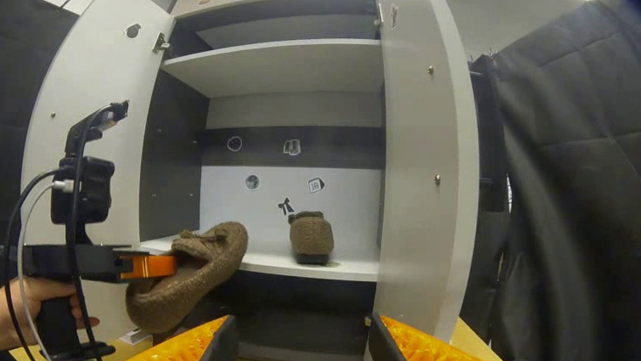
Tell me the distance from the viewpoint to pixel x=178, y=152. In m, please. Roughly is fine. 0.59 m.
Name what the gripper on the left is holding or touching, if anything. A brown fuzzy shoe.
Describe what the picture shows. A hand-held gripper on the left holds a brown fuzzy shoe in front of an open white and grey cabinet, where a matching shoe sits on a shelf.
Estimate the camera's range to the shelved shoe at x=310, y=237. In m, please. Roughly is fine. 0.44 m.
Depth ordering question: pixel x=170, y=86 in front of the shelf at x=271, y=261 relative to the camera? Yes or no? No.
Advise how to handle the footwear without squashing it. Grip its edge gently.
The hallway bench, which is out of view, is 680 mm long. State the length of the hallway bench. The hallway bench is 680 mm long.
